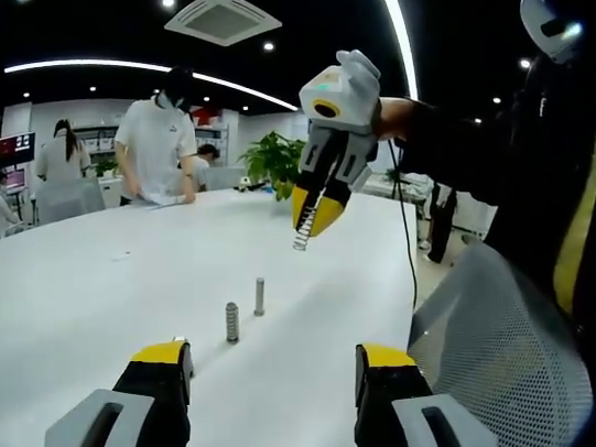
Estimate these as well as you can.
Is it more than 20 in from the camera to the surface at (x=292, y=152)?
yep
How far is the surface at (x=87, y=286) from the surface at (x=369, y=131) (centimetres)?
The distance is about 51.2 cm.
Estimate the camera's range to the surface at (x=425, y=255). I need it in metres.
It's 2.691 m away.
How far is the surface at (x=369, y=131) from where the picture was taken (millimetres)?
Close to 228 mm.
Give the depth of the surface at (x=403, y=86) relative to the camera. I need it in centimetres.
Roughly 374.5 cm from the viewpoint.
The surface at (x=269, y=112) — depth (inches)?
237.1 in, roughly.
